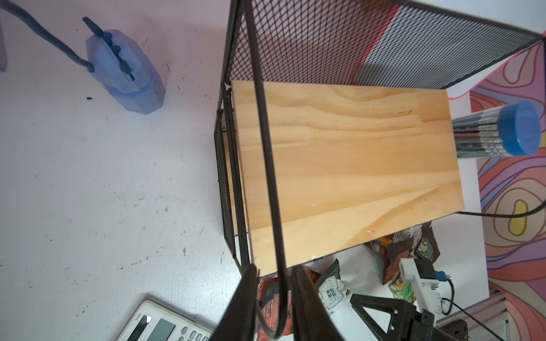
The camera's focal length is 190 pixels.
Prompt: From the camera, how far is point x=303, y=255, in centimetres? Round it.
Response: 16 cm.

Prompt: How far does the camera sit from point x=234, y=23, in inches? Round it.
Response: 4 in or so.

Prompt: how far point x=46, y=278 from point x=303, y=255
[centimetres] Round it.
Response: They're about 31 cm apart.

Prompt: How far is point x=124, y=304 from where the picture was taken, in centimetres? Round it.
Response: Point x=124, y=304 sits about 25 cm away.

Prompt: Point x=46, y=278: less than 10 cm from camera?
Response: no

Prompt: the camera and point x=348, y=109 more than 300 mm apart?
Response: no

